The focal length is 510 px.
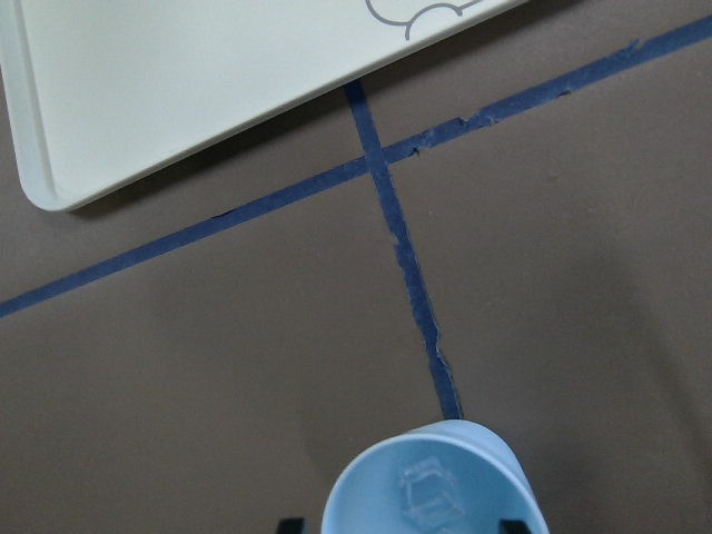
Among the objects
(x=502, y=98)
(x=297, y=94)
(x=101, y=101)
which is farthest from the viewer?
(x=101, y=101)

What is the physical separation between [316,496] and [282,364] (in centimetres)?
7.0

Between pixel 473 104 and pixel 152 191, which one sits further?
pixel 152 191

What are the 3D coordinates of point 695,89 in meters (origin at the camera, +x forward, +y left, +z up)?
(0.233, -0.154, 0.080)

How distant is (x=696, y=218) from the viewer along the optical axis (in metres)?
0.228

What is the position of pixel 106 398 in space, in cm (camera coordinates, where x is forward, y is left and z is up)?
(31.3, 15.3, -8.1)

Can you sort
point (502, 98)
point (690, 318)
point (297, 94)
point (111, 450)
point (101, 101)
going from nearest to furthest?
1. point (690, 318)
2. point (502, 98)
3. point (297, 94)
4. point (111, 450)
5. point (101, 101)

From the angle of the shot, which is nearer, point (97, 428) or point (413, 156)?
point (413, 156)

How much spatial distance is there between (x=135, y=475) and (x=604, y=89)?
32.8 cm

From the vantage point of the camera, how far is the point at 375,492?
20.9 cm

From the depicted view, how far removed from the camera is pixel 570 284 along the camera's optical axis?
0.241 meters

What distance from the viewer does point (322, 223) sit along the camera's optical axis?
28.2 cm

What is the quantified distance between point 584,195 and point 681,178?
41 millimetres

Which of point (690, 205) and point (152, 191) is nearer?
point (690, 205)

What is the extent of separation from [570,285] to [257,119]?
18.7cm

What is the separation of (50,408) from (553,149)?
333 mm

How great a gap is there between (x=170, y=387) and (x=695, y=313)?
273mm

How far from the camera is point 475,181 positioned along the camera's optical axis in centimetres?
25.9

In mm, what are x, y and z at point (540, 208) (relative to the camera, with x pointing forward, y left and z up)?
(248, -88, 27)

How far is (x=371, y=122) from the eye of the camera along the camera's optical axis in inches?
10.97

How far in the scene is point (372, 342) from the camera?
0.267 m

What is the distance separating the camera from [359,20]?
0.932 feet

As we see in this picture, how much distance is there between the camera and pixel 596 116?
0.802ft
